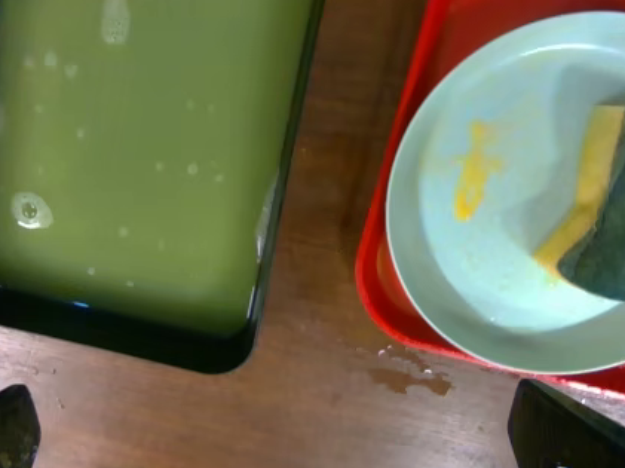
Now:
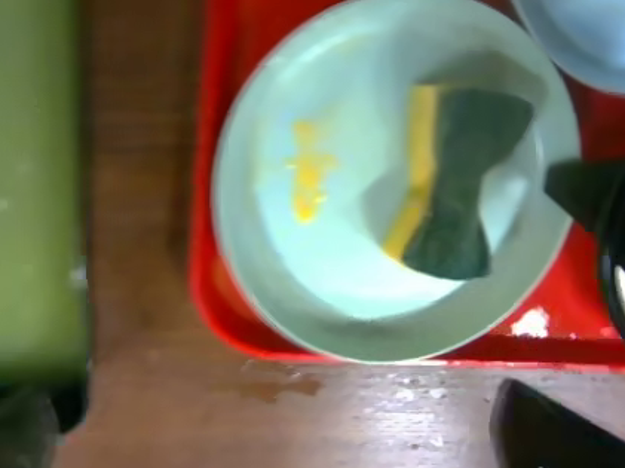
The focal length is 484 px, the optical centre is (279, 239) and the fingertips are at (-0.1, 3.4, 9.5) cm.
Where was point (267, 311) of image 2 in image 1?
[414, 299]
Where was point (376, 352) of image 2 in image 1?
[513, 360]
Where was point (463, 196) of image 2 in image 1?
out of view
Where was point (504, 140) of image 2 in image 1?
out of view
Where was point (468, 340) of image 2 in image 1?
[613, 365]
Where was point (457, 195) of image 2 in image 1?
out of view
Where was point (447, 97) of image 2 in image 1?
out of view
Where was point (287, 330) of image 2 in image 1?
[433, 321]
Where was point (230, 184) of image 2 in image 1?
[399, 173]
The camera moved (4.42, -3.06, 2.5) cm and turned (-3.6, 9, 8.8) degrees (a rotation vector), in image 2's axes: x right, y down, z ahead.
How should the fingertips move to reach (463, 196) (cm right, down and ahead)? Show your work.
In image 1: out of view, so can't triangulate
Estimated depth: about 23.3 cm
Right of the camera = (x - centre x) * depth / focal length = (463 - 279) * 23.3 / 484 = 8.9 cm
Down from the camera = (y - centre y) * depth / focal length = (196 - 239) * 23.3 / 484 = -2.1 cm
From the fingertips = (right, down, depth) - fingertips = (8.9, -2.1, 23.3) - (-0.1, 3.4, 9.5) = (9.0, -5.5, 13.8) cm
Is that point where the fingertips would close? no
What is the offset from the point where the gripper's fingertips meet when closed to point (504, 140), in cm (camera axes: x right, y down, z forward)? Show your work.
In image 1: out of view, so can't triangulate
Estimated depth: about 22.6 cm
Right of the camera = (x - centre x) * depth / focal length = (504 - 279) * 22.6 / 484 = 10.5 cm
Down from the camera = (y - centre y) * depth / focal length = (140 - 239) * 22.6 / 484 = -4.6 cm
From the fingertips = (right, down, depth) - fingertips = (10.5, -4.6, 22.6) - (-0.1, 3.4, 9.5) = (10.6, -8.0, 13.1) cm
Is that point where the fingertips would close? no
